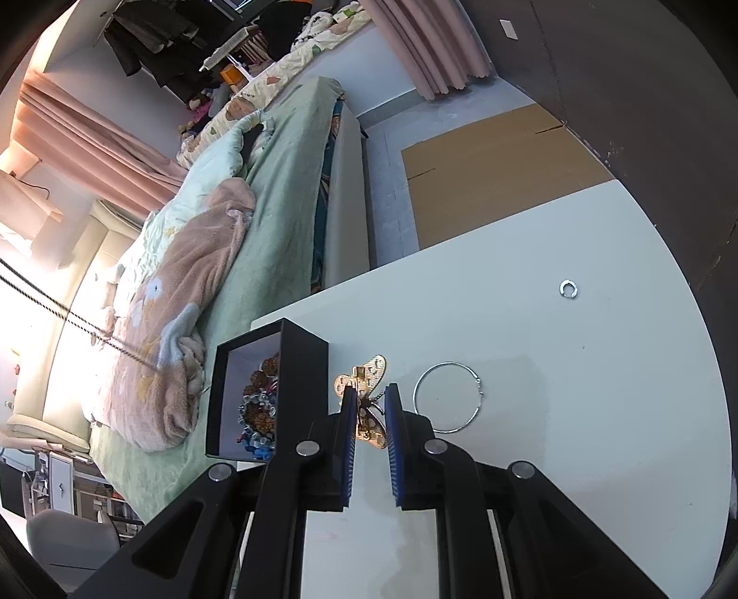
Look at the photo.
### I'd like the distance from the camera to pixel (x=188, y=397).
Somewhere near 358 mm.

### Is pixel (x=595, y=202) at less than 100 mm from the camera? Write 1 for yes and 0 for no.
0

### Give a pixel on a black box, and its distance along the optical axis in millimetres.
(x=303, y=377), 223 mm

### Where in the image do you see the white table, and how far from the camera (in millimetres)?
(x=556, y=372), 154 mm

